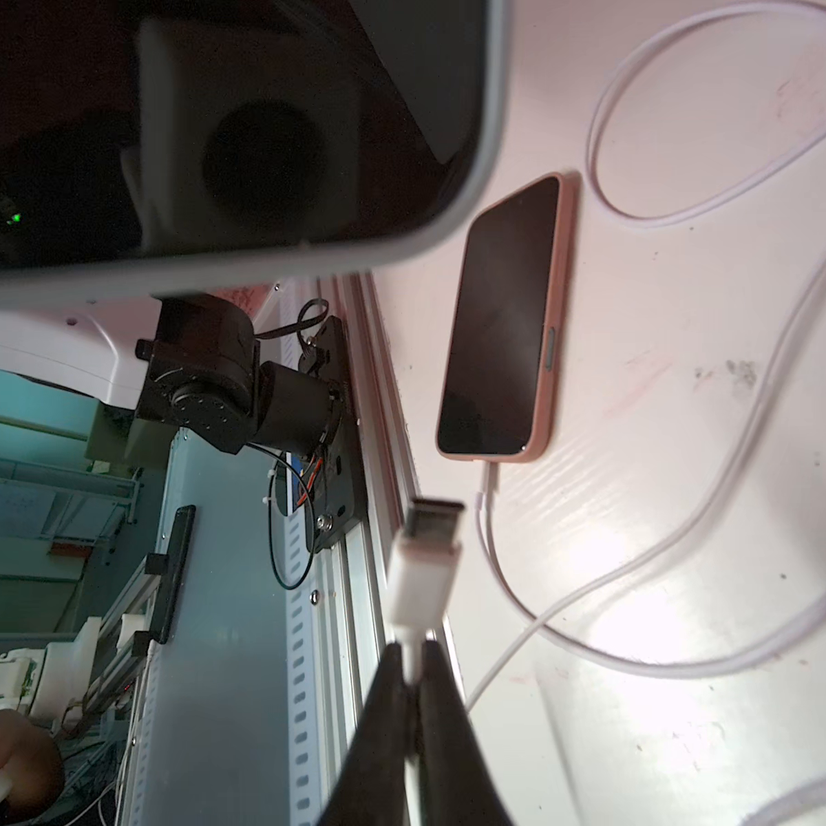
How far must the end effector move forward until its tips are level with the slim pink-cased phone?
193 millimetres.

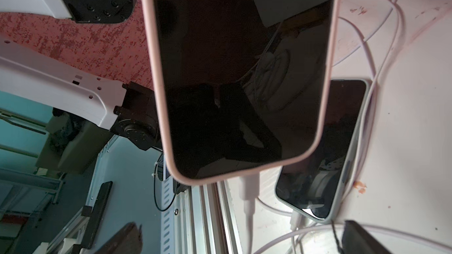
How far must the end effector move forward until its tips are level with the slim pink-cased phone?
14 millimetres.

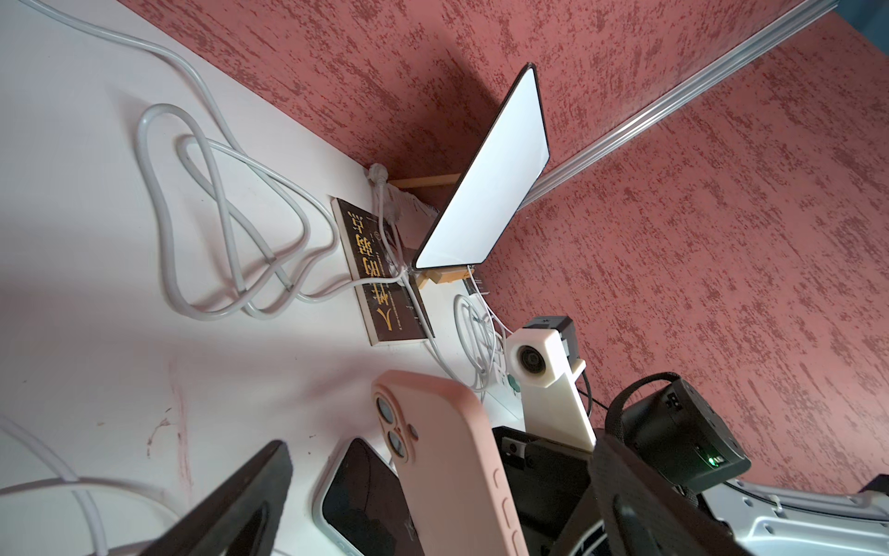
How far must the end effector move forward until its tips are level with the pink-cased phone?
27 millimetres.

